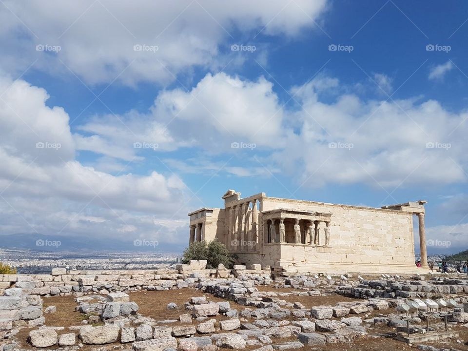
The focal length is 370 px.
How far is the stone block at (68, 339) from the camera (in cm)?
784.8
